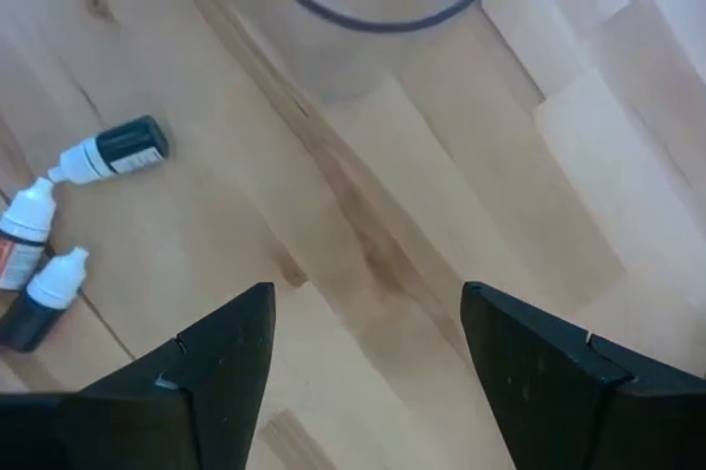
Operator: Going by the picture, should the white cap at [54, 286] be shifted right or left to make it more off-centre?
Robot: left
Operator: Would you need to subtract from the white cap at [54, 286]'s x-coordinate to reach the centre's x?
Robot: no
